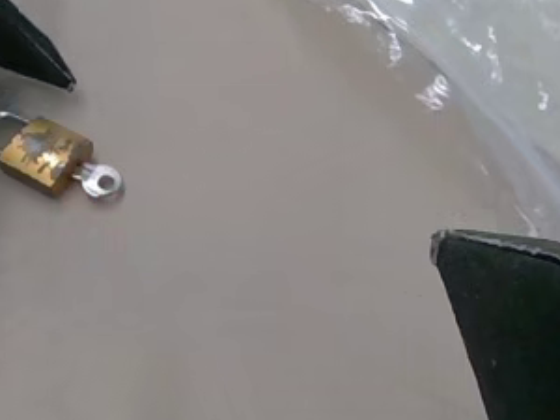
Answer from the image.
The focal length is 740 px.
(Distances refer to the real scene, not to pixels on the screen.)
Input: Compute the norm of the vector from the spot at pixel (299, 325) to the spot at pixel (92, 396).
Output: Roughly 6.4 cm
Input: Compute the norm of the vector from the spot at pixel (439, 92) to the spot at pixel (544, 251).
Output: Roughly 20.5 cm
Input: Compute the norm of the vector from the spot at pixel (482, 301) to the spot at pixel (140, 394).
Output: Roughly 12.9 cm
Input: distance camera the spot at pixel (92, 396)
Output: Roughly 20.0 cm
Input: From where the camera is, is the spot at pixel (482, 301) the more distant one compared to the spot at pixel (439, 92)? Write 1 for yes and 0 for no.
Output: 0
